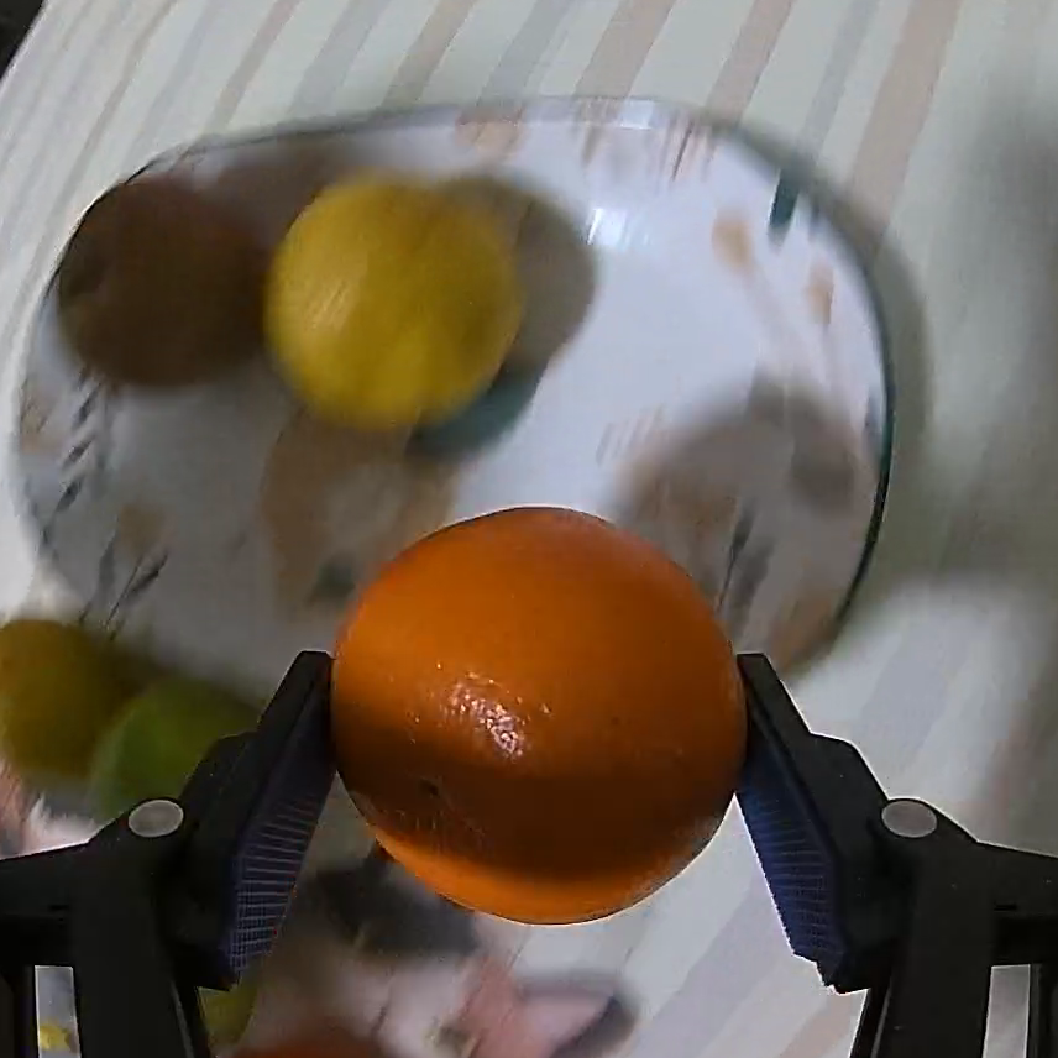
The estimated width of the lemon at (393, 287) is 56 mm.
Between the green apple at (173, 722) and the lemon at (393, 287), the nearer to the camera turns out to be the lemon.
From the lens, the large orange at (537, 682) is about 85 mm away.
